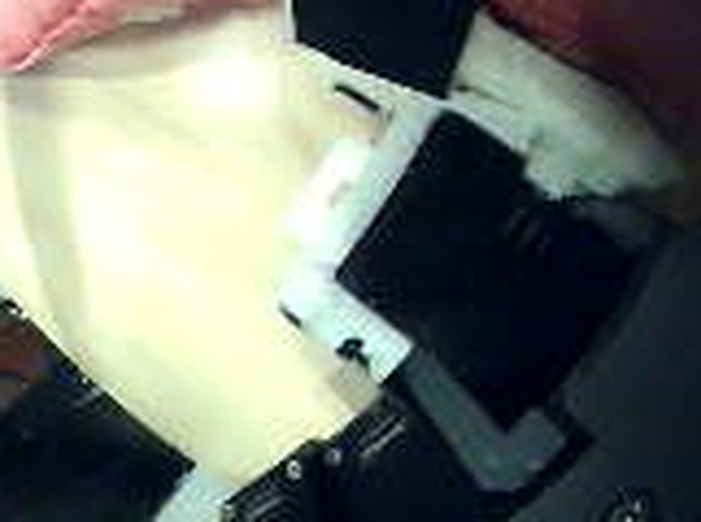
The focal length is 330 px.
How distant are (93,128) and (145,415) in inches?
8.27

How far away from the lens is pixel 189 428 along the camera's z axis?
0.579ft

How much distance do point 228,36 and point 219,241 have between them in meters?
0.05

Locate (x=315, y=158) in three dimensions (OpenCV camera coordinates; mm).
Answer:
(-7, -21, 68)

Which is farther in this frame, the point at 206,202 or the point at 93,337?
the point at 93,337

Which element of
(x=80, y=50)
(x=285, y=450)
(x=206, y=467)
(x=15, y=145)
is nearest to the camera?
(x=80, y=50)

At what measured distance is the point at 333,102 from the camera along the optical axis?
2.37 inches

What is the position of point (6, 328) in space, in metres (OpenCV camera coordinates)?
(-1.570, 0.432, 0.999)

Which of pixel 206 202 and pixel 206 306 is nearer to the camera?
pixel 206 202

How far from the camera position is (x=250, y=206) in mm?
78

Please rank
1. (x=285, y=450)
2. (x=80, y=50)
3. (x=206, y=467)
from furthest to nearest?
(x=206, y=467) > (x=285, y=450) > (x=80, y=50)

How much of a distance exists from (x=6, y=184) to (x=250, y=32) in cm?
16.5

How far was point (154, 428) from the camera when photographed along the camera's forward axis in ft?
0.68

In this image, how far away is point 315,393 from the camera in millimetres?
115

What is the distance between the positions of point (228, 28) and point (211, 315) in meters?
0.09

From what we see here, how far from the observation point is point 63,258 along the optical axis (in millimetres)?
120

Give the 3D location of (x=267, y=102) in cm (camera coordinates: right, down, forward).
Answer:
(-1.6, -3.3, 6.2)

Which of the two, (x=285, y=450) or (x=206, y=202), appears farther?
(x=285, y=450)

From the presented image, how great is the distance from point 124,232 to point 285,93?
3.12 inches

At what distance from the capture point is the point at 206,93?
6.3 cm

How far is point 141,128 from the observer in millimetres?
71

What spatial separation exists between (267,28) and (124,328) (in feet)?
0.48

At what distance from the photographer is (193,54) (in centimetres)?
5.7
